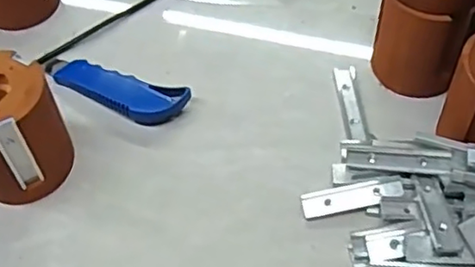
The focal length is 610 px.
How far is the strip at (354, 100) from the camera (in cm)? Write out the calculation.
Opposite edges: (341, 68), (361, 143)
True size across the line of sight ≈ 6.9 cm
Size in pixels = √((361 − 341)² + (143 − 68)²) = 78 px
Distance = focal length × true size / size in pixels = 610 × 6.9 / 78 = 54.0 cm
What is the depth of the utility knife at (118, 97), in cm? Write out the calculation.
Opposite edges: (44, 68), (186, 106)
True size across the line of sight ≈ 13.4 cm
Size in pixels = √((186 − 44)² + (106 − 68)²) = 147 px
Distance = focal length × true size / size in pixels = 610 × 13.4 / 147 = 55.6 cm
